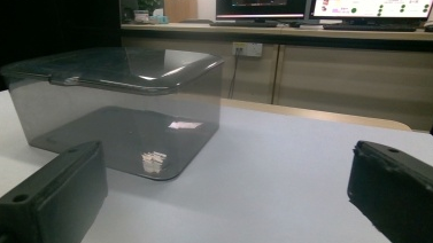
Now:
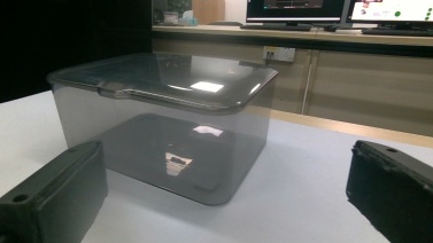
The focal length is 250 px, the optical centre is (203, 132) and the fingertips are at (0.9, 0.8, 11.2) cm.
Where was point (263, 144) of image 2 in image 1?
[216, 128]
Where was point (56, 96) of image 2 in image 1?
[11, 90]
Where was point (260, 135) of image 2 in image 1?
[210, 119]
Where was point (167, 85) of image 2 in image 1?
[113, 72]
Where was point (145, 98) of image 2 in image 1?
[92, 83]
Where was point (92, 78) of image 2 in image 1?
[44, 69]
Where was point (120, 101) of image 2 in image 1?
[71, 89]
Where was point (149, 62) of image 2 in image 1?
[104, 54]
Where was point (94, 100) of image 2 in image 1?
[48, 90]
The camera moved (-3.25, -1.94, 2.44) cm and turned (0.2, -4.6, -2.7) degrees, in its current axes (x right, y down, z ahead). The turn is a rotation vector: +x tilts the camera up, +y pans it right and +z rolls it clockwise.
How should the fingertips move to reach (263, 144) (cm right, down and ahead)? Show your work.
Same point in image 1: (216, 128)
Lens distortion: small
With the camera's turn undone = (216, 128) rotated by (-0.2, 4.6, 2.7) degrees = (236, 130)
Disparity in x = 236 - 263 = -27 px
Pixels from centre = 236 - 203 = 33 px
Depth = (focal length × move right - pixels from centre × move ahead) / disparity = (250 × (-3.25) - 33 × 2.44) / (-27) = (-812.5 - 80.52) / (-27) = -893.02 / (-27) = 33.1 cm
Right of the camera = (x - centre x) × depth / focal length = (263 - 203) × 33.1 / 250 = 7.9 cm
Down from the camera = (y - centre y) × depth / focal length = (144 - 132) × 33.1 / 250 = 1.6 cm
Offset = (right, down, depth) - fingertips = (7.9, 1.6, 33.1) - (0.9, 0.8, 11.2) = (7.0, 0.8, 21.9) cm
If I closed now, would that point be between the fingertips? no
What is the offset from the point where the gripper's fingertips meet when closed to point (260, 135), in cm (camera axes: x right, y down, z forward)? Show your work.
Same point in image 1: (210, 119)
Lens distortion: small
With the camera's turn undone = (210, 119) rotated by (-0.2, 4.6, 2.7) degrees = (231, 121)
Disparity in x = 231 - 260 = -29 px
Pixels from centre = 231 - 203 = 28 px
Depth = (focal length × move right - pixels from centre × move ahead) / disparity = (250 × (-3.25) - 28 × 2.44) / (-29) = (-812.5 - 68.32) / (-29) = -880.82 / (-29) = 30.4 cm
Right of the camera = (x - centre x) × depth / focal length = (260 - 203) × 30.4 / 250 = 6.9 cm
Down from the camera = (y - centre y) × depth / focal length = (135 - 132) × 30.4 / 250 = 0.4 cm
Offset = (right, down, depth) - fingertips = (6.9, 0.4, 30.4) - (0.9, 0.8, 11.2) = (6.0, -0.4, 19.2) cm
If I closed now, would that point be between the fingertips? no
